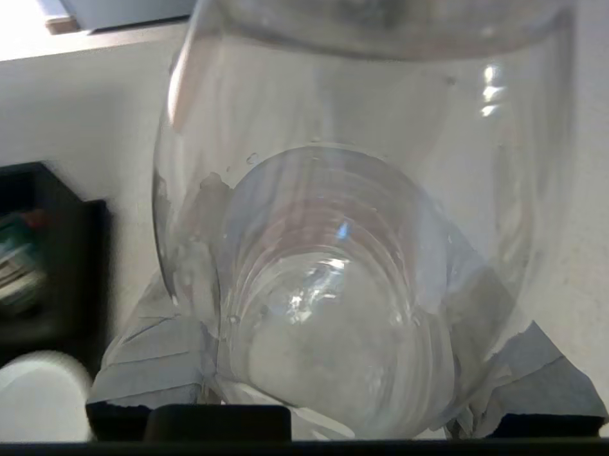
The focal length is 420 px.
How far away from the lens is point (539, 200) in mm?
387

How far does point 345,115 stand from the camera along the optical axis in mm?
411

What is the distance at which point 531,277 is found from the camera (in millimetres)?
358

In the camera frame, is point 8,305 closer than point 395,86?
Yes

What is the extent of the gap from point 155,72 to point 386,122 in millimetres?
255

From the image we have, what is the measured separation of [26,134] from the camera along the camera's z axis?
0.410m

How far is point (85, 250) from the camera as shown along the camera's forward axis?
35.0 cm

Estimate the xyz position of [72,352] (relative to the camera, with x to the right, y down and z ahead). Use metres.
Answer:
(-0.188, 0.101, 0.325)

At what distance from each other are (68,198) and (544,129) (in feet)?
1.472

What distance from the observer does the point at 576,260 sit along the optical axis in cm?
36.3

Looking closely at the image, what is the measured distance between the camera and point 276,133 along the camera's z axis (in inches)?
16.08

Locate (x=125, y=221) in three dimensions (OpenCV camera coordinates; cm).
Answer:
(-16.6, -0.6, 37.5)

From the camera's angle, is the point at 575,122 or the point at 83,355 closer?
the point at 83,355

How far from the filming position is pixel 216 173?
390 mm

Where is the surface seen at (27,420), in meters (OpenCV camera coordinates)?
(-0.206, 0.143, 0.294)

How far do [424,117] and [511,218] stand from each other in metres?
0.126

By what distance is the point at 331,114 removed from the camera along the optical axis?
41.2cm

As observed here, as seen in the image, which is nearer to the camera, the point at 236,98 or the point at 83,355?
the point at 83,355

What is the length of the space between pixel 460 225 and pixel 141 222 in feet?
0.945

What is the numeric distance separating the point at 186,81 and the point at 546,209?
1.221 ft

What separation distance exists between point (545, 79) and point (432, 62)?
11.7 centimetres
